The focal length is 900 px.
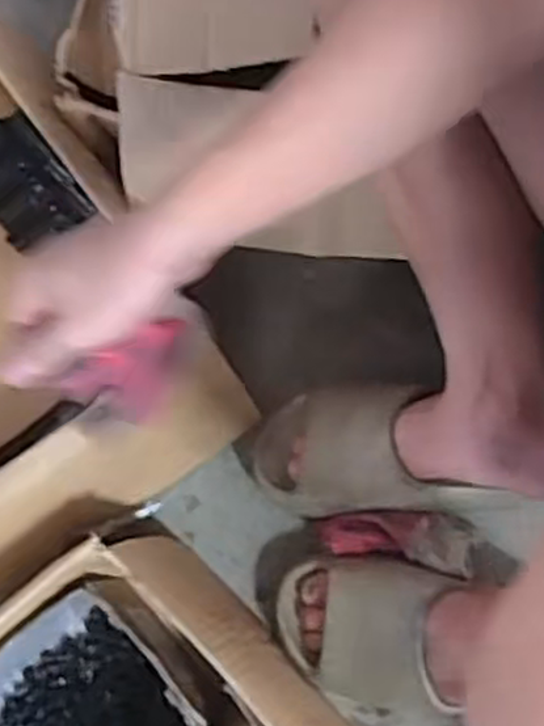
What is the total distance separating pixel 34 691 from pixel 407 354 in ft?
1.359

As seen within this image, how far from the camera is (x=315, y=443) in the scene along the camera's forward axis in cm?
74.2

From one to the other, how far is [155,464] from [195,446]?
0.036m

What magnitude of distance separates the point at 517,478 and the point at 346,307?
236mm

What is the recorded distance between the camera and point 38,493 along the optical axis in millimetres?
699

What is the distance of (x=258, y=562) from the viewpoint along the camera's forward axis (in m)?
0.782

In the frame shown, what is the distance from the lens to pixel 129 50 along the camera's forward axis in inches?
25.16

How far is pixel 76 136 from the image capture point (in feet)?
2.457

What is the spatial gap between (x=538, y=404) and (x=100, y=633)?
1.310 ft

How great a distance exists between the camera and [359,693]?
0.711 m

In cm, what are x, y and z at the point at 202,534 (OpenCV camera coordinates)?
(-5.7, 14.6, 79.2)

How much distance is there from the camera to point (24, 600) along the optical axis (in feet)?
2.226

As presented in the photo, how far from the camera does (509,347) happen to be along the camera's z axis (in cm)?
60.9

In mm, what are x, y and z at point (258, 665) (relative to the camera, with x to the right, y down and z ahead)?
(-7, 217, 662)

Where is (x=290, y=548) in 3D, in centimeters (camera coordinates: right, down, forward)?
(1.8, 15.5, 76.5)

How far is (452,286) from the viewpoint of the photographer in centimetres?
59.5
